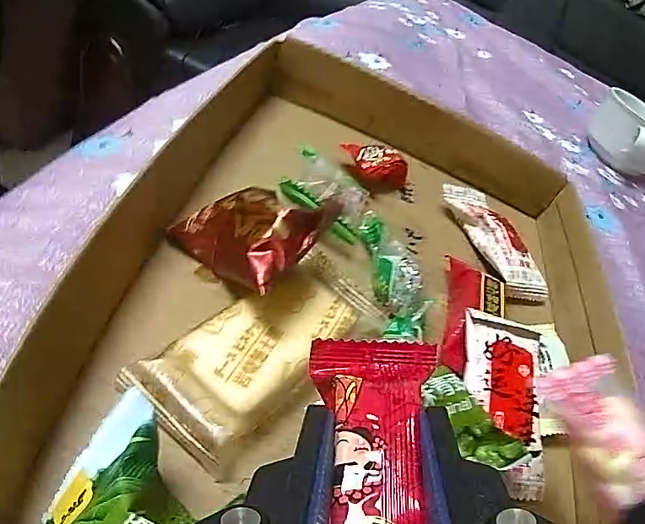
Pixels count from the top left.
Answer this for the image: the spot at (411, 162) closer to the camera than the spot at (7, 61)? Write 1 for yes and 0 for no.
1
The spot at (429, 119) closer than 200 millimeters to the lens? Write 1 for yes and 0 for no.
0
Along the optical axis, what's the offset from the spot at (223, 183) to the spot at (107, 67)? Measure in millimetres.
969
Give the depth of the spot at (142, 248) relative to the camera. Measure in millimetres.
187
What is the depth value of the spot at (581, 21)? Measure in millimetres.
1292
